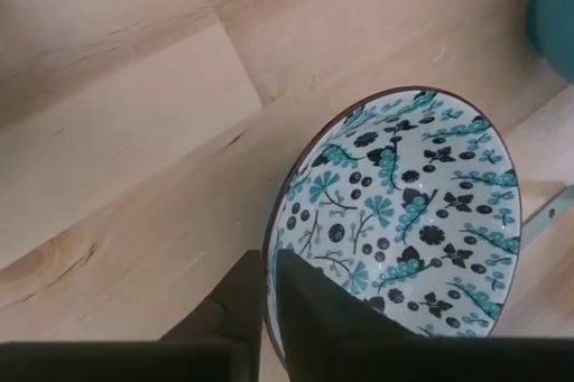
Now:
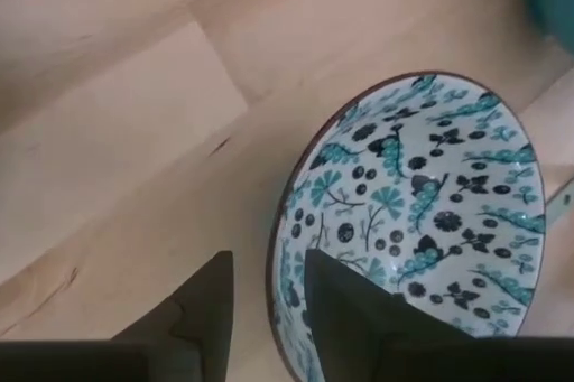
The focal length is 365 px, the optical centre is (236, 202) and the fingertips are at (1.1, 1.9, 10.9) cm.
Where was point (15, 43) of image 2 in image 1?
[55, 33]
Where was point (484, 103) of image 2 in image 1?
[476, 126]
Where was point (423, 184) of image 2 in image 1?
[413, 197]
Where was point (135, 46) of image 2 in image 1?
[163, 41]
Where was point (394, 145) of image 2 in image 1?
[391, 156]
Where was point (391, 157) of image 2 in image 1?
[387, 168]
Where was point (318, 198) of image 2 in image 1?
[316, 196]
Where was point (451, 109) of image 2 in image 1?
[446, 127]
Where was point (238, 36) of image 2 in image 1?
[258, 38]
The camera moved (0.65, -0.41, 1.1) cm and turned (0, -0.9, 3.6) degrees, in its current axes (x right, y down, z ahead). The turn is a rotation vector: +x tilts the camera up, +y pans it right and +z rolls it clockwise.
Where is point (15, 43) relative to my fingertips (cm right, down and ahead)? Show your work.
Same point in image 1: (55, 33)
Lens distortion: small
With the camera's turn undone = (55, 33) rotated by (0, 0.9, -3.6) degrees = (52, 46)
Parallax in x = 52 - 15 = 37 px
Pixels from centre = 52 - 236 = -184 px
Depth = (focal length × move right - pixels from centre × move ahead) / parallax = (365 × 0.65 - (-184) × 1.1) / 37 = (237.25 - (-202.4)) / 37 = 439.65 / 37 = 11.9 cm
Right of the camera = (x - centre x) × depth / focal length = (15 - 236) × 11.9 / 365 = -7.2 cm
Down from the camera = (y - centre y) × depth / focal length = (43 - 202) × 11.9 / 365 = -5.2 cm
Offset = (right, down, depth) - fingertips = (-7.2, -5.2, 11.9) - (1.1, 1.9, 10.9) = (-8.3, -7.1, 1.0) cm
If I closed now, would that point be between the fingertips? no
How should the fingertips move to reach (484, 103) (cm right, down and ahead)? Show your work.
Same point in image 1: (476, 126)
Lens distortion: small
With the camera's turn undone = (476, 126) rotated by (0, 0.9, -3.6) degrees = (479, 110)
Parallax in y = 110 - 103 = 7 px, too small to triangulate
Estimated depth ≈ 11.9 cm
Right of the camera = (x - centre x) × depth / focal length = (484 - 236) × 11.9 / 365 = 8.1 cm
Down from the camera = (y - centre y) × depth / focal length = (103 - 202) × 11.9 / 365 = -3.2 cm
Offset = (right, down, depth) - fingertips = (8.1, -3.2, 11.9) - (1.1, 1.9, 10.9) = (7.0, -5.1, 1.0) cm
If I closed now, would that point be between the fingertips? no
